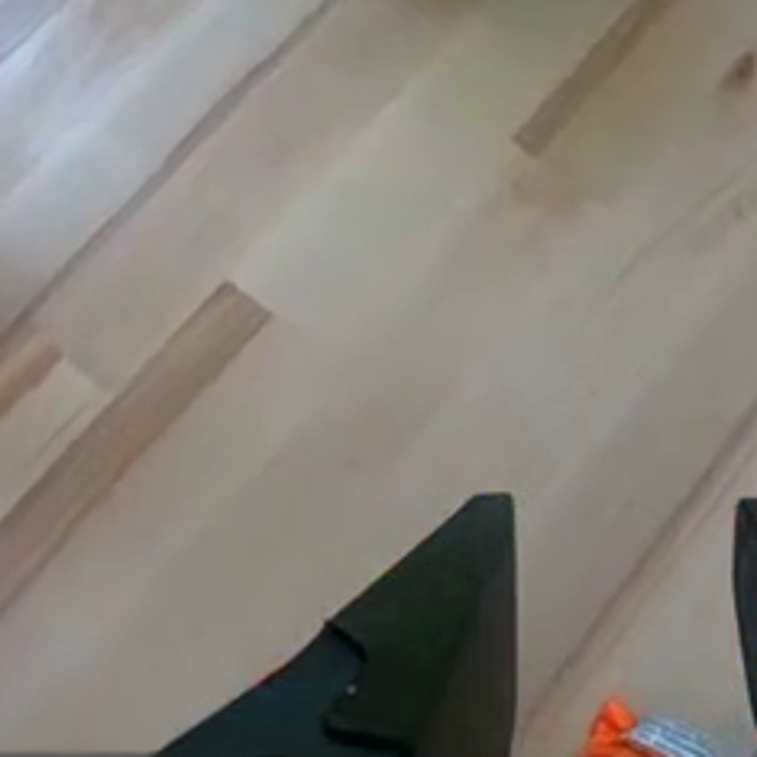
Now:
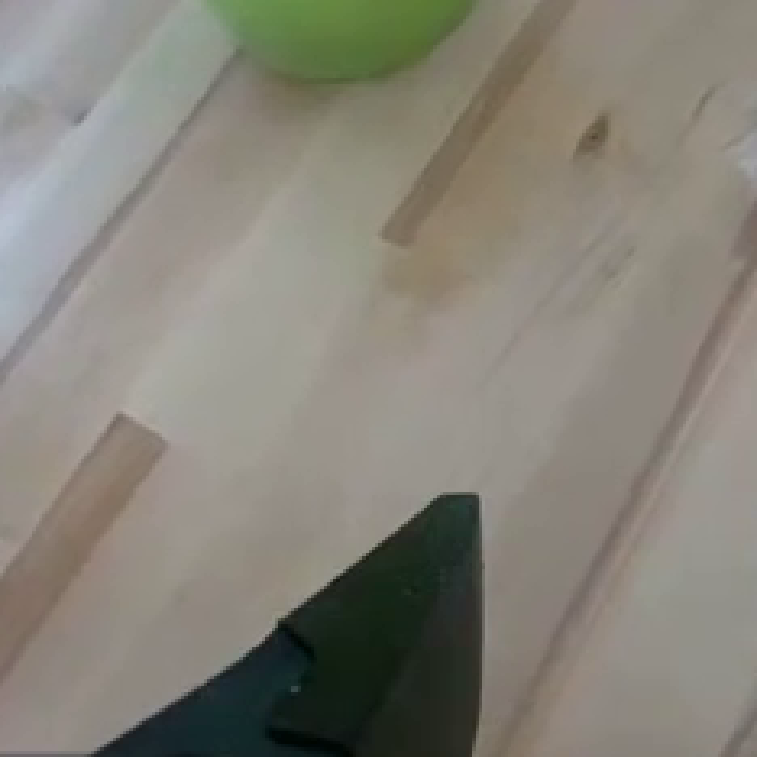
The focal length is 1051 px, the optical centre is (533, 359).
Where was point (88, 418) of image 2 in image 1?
[196, 281]
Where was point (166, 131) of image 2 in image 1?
[306, 4]
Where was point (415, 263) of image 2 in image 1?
[544, 175]
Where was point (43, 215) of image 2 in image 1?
[173, 72]
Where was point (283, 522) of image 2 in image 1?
[377, 411]
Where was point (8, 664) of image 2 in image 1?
[90, 508]
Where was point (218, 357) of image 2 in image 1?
[332, 238]
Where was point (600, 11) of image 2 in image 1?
out of view
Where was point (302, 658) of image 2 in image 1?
on the gripper
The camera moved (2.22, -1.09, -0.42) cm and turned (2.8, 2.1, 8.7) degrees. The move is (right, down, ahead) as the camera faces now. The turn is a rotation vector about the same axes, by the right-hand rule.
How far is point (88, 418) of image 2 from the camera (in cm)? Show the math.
Same point in image 1: (196, 281)
Lens distortion: small
With the camera's turn undone = (196, 281) rotated by (-2.8, -2.1, -8.7) degrees = (149, 387)
Disparity in x = 149 − 88 = 61 px
Pixels from centre = 149 − 533 = -384 px
Depth = (focal length × move right − pixels from centre × move ahead) ÷ disparity = (1051 × 2.22 − (-384) × (-0.42)) ÷ 61 = (2333.22 − 161.28) ÷ 61 = 2171.94 ÷ 61 = 35.6 cm
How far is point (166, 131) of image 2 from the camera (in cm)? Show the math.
Same point in image 1: (306, 4)
Lens distortion: small
With the camera's turn undone = (306, 4) rotated by (-2.8, -2.1, -8.7) degrees = (222, 98)
Disparity in x = 222 − 166 = 56 px
Pixels from centre = 222 − 533 = -311 px
Depth = (focal length × move right − pixels from centre × move ahead) ÷ disparity = (1051 × 2.22 − (-311) × (-0.42)) ÷ 56 = (2333.22 − 130.62) ÷ 56 = 2202.6 ÷ 56 = 39.3 cm
